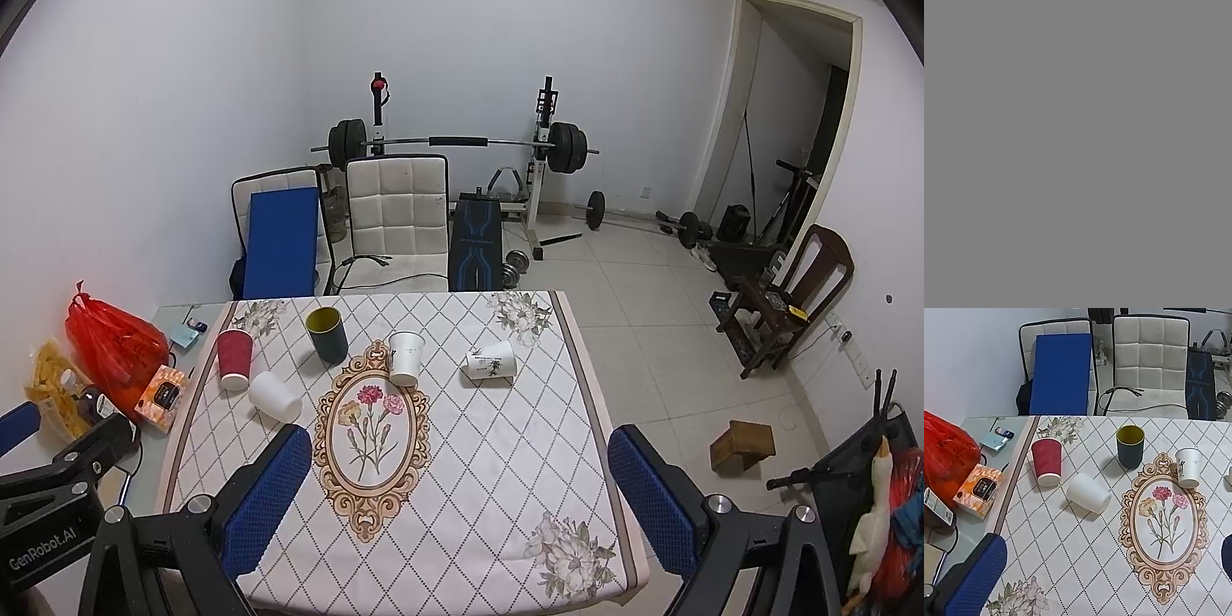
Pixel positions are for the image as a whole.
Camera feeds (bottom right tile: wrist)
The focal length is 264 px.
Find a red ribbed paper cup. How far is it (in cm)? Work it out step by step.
Location: (1047, 463)
Endpoints: (1046, 437), (1046, 488)
Apparent span = 488 - 437 = 51 px
Actual span ≈ 13.4 cm
Depth = focal length × actual span / apparent span = 264 × 13.4 / 51 = 69.4 cm
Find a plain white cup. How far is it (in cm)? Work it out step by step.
Location: (1088, 493)
Endpoints: (1067, 482), (1108, 504)
Apparent span = √((1108 - 1067)² + (504 - 482)²) = 47 px
Actual span ≈ 10.9 cm
Depth = focal length × actual span / apparent span = 264 × 10.9 / 47 = 61.2 cm
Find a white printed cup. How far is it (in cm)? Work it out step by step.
Location: (1187, 467)
Endpoints: (1188, 448), (1188, 488)
Apparent span = 488 - 448 = 40 px
Actual span ≈ 10.5 cm
Depth = focal length × actual span / apparent span = 264 × 10.5 / 40 = 69.3 cm
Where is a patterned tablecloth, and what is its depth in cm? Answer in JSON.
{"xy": [1094, 565], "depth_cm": 55.7}
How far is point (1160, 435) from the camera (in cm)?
79.6
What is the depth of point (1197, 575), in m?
0.523
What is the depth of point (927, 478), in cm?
58.8
